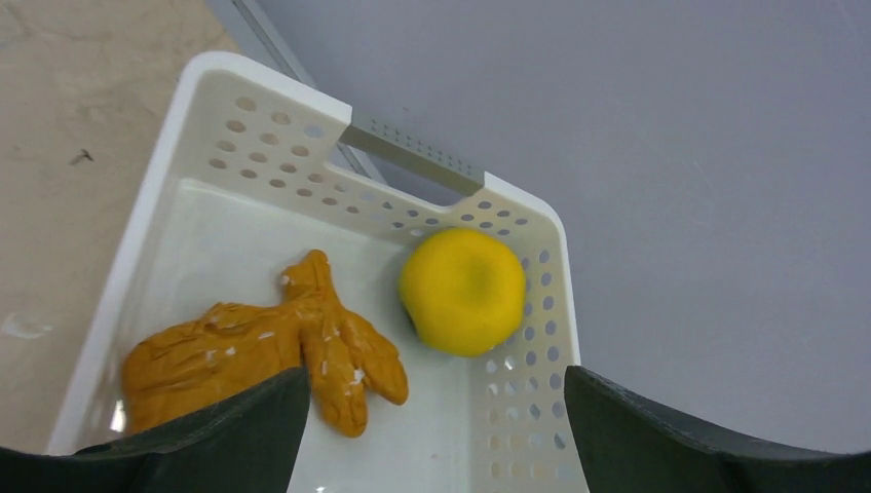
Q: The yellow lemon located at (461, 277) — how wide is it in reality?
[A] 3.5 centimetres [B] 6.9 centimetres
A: [B] 6.9 centimetres
